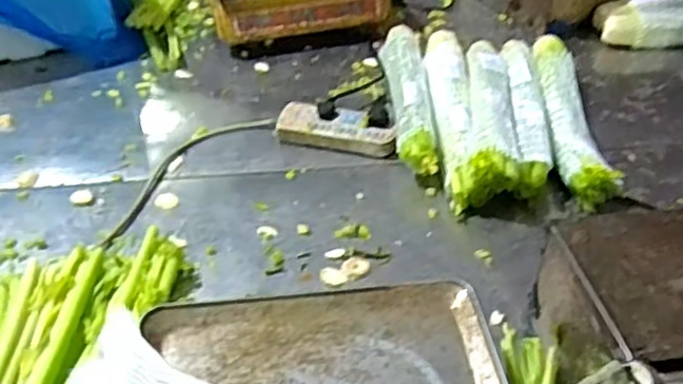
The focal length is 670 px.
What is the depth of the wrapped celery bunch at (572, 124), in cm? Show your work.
Opposite edges: (535, 41), (604, 202)
True span ≈ 27.4 cm
Span in pixels = √((604 - 535)² + (202 - 41)²) = 175 px
Distance = focal length · true span / span in pixels = 670 · 27.4 / 175 = 104.9 cm
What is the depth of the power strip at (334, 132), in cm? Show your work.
Opposite edges: (276, 119), (395, 138)
True span ≈ 18.5 cm
Span in pixels = √((395 - 276)² + (138 - 119)²) = 121 px
Distance = focal length · true span / span in pixels = 670 · 18.5 / 121 = 102.4 cm
